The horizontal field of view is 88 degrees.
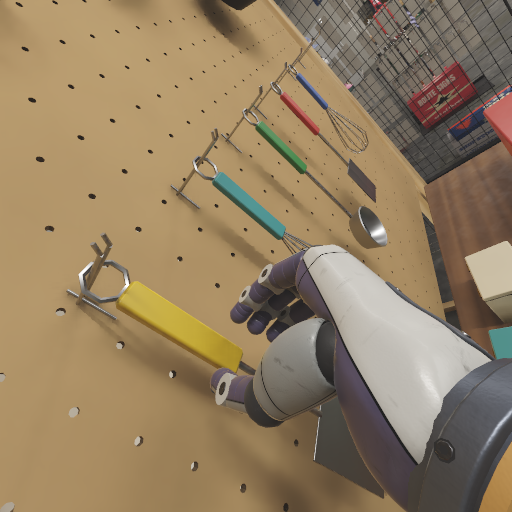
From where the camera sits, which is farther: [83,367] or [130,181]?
[130,181]

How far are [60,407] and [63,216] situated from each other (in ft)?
0.488

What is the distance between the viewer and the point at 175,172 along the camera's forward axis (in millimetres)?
329

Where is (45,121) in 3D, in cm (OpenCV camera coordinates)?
(-20.2, -12.9, 25.6)

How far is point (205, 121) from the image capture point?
0.412 meters

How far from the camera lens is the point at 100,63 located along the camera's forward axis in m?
0.331

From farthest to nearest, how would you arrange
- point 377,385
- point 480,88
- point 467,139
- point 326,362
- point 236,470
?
1. point 467,139
2. point 480,88
3. point 236,470
4. point 326,362
5. point 377,385

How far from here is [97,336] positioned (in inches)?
8.15

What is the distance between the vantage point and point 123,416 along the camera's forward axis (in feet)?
0.642

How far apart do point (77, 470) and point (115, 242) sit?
0.554ft

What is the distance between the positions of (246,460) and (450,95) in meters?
2.642

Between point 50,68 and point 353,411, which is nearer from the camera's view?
point 353,411

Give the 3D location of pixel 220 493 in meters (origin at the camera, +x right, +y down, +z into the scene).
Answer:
(-0.028, 0.189, 0.212)

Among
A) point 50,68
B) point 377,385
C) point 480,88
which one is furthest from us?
point 480,88

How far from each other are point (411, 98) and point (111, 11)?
7.914 ft

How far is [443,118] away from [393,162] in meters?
1.519

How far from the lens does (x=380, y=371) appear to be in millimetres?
71

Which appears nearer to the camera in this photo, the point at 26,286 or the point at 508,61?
the point at 26,286

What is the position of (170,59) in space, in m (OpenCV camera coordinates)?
(-0.137, -0.315, 0.426)

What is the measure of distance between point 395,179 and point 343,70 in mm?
1523

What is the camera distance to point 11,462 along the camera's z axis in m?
0.155

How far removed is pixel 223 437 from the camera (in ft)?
0.759

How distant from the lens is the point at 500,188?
2.772 ft
